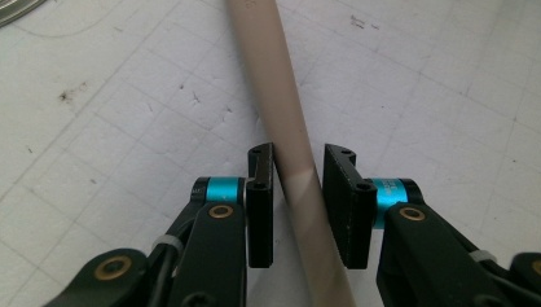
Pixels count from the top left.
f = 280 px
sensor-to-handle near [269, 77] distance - 97 mm
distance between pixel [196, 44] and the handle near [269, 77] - 61 mm
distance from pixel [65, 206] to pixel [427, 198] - 149 mm
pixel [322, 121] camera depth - 127 mm
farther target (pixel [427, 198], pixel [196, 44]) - pixel [196, 44]
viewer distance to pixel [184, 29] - 141 mm
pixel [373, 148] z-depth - 124 mm
